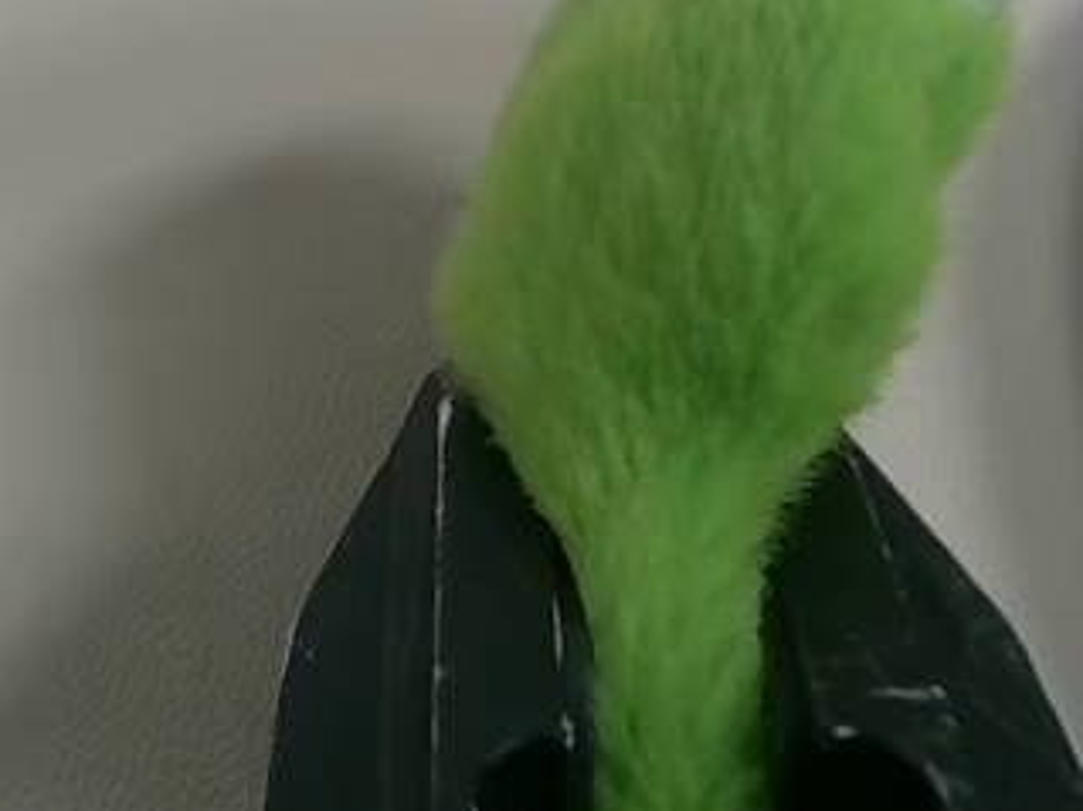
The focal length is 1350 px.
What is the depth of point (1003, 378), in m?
0.12
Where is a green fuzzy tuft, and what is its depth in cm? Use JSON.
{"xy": [694, 256], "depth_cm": 6.7}
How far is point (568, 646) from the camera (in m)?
0.06
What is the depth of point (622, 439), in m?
0.07
